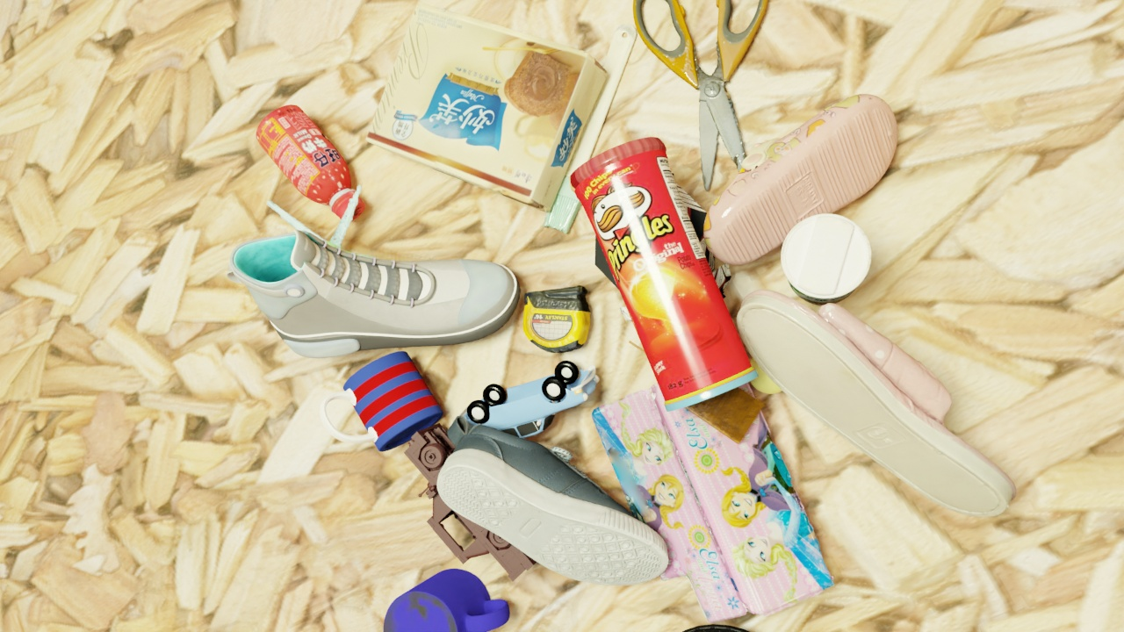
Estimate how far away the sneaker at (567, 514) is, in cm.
75.8
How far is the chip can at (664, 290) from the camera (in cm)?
67.4
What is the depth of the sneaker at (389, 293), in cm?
77.0
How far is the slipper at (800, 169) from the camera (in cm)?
71.1
